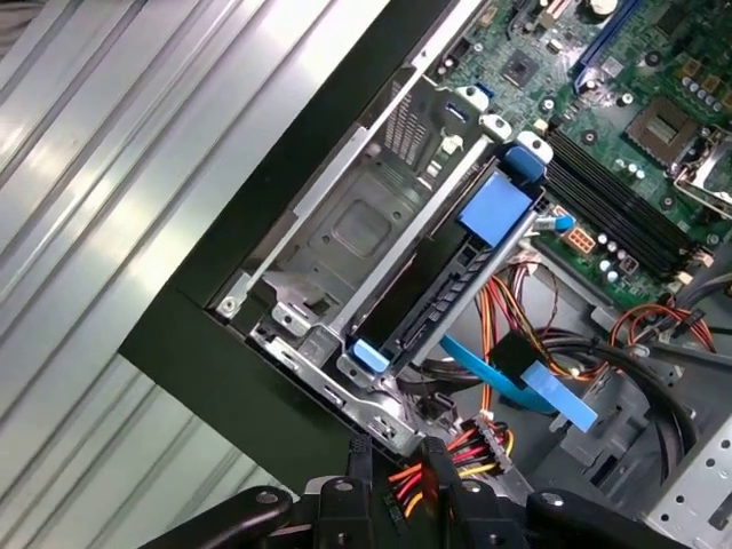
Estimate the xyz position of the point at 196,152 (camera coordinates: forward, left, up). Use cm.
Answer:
(35.2, 13.3, 10.0)

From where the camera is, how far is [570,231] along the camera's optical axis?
32.9 centimetres

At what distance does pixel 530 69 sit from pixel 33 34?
1.254ft

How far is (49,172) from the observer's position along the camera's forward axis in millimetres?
352

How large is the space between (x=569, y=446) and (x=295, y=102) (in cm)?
31.7

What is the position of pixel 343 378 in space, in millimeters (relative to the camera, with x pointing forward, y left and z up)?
(197, 10, -42)

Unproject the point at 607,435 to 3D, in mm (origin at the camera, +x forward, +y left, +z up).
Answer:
(293, -158, -101)

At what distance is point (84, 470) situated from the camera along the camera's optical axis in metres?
0.359

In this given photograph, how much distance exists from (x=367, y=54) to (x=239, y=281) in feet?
0.342

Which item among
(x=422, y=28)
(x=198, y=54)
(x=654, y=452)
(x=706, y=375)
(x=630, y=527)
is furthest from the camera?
(x=198, y=54)

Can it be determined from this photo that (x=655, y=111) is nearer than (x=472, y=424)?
No

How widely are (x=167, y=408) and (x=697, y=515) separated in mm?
343

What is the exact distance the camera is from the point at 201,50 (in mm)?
350

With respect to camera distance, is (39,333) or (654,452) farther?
(39,333)

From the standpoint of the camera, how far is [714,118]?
332 mm

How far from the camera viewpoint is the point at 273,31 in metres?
0.350

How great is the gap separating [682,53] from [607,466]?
0.313 m

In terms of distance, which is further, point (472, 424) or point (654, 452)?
point (654, 452)

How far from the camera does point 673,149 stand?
331 millimetres

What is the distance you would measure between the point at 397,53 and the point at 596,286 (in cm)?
24.8

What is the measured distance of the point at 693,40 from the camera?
0.331 meters

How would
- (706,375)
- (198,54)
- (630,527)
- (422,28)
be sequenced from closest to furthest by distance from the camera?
(630,527) < (422,28) < (706,375) < (198,54)

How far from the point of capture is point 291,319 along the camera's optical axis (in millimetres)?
194
